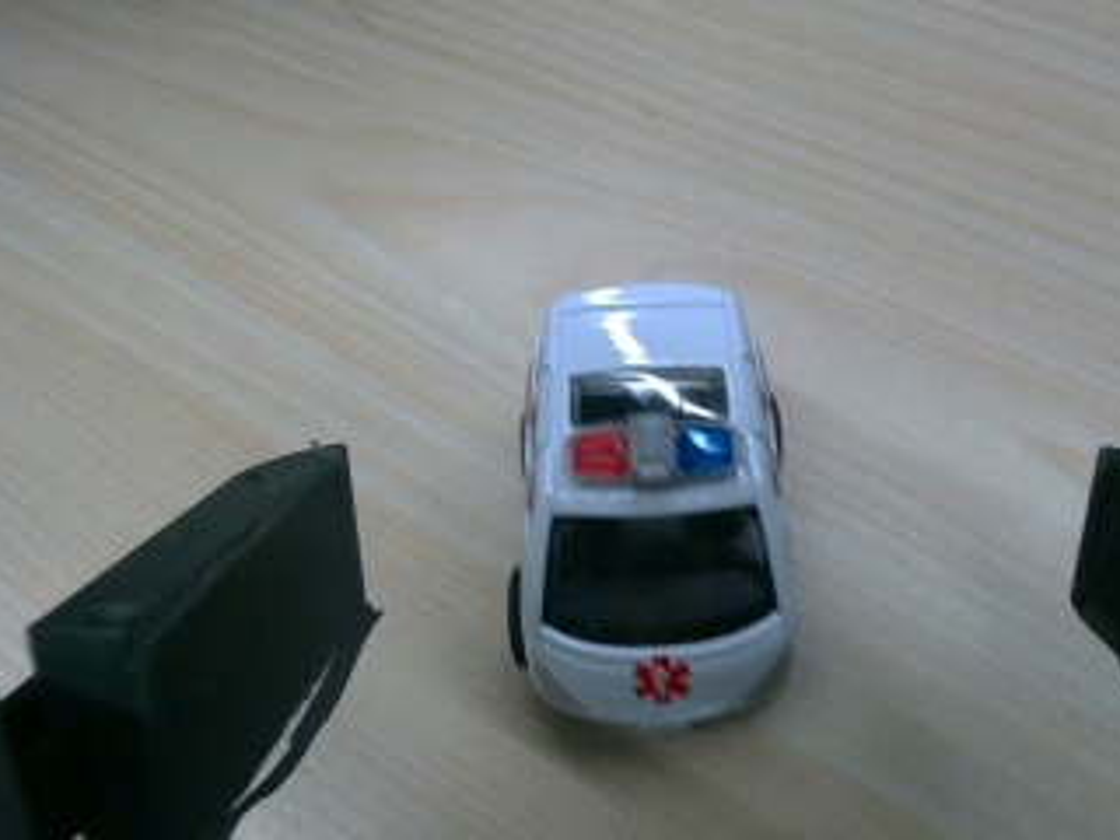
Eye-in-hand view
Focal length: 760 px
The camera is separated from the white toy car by ten centimetres.
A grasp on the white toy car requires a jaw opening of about three centimetres.
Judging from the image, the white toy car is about six centimetres long.
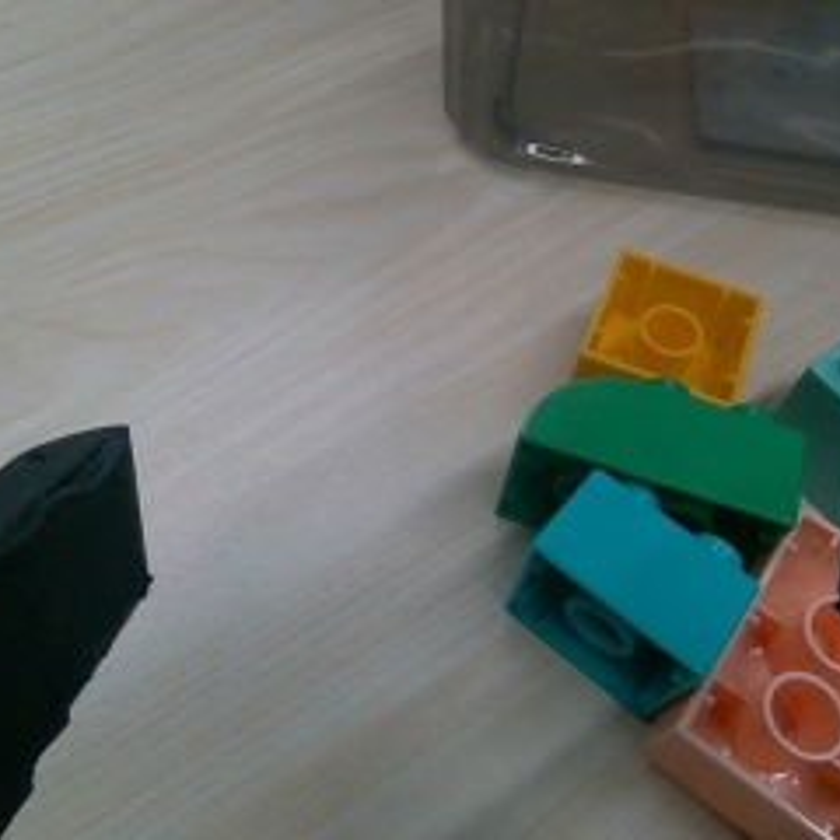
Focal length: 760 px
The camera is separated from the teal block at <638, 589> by twelve centimetres.
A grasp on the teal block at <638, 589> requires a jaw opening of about three centimetres.
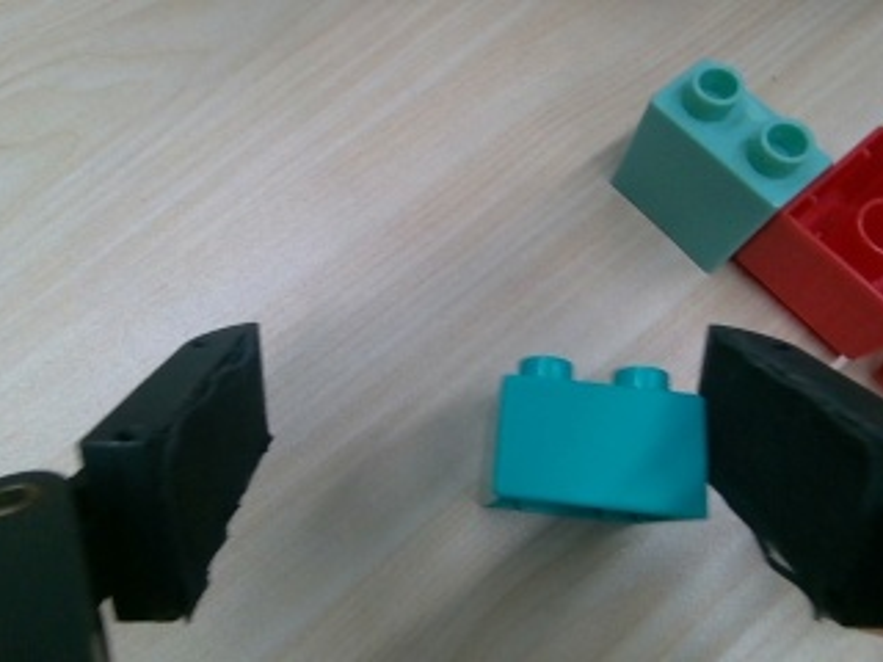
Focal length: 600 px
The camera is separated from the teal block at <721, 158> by eleven centimetres.
